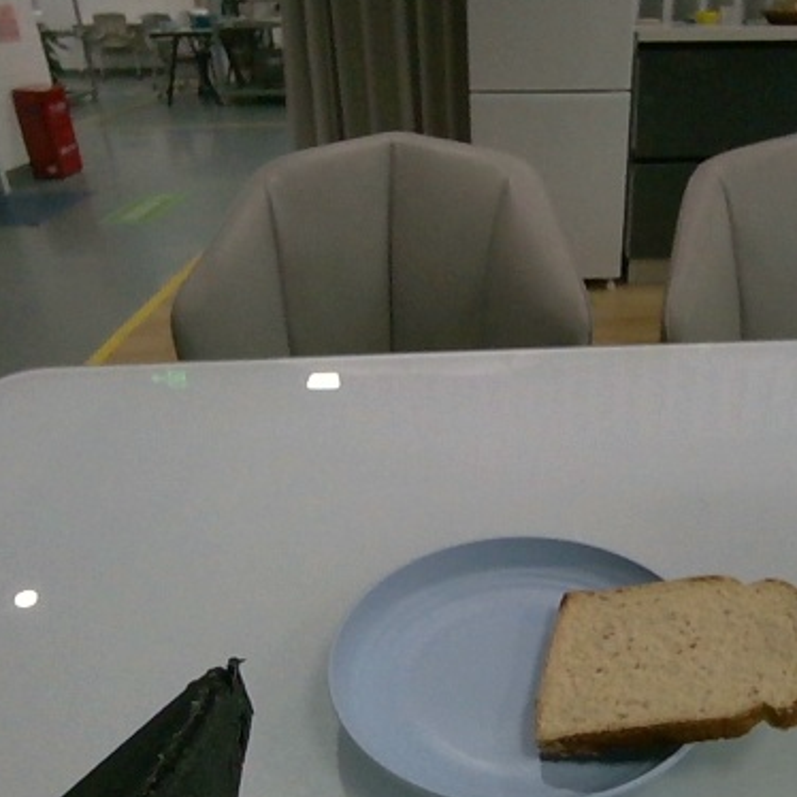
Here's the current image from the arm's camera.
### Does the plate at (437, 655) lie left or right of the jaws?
left

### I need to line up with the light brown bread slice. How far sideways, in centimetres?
right by 7.6

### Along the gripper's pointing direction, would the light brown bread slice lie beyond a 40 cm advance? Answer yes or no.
no

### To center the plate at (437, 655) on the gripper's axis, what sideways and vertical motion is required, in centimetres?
left by 3.8 and down by 25.1

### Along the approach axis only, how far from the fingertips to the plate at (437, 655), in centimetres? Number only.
27.9

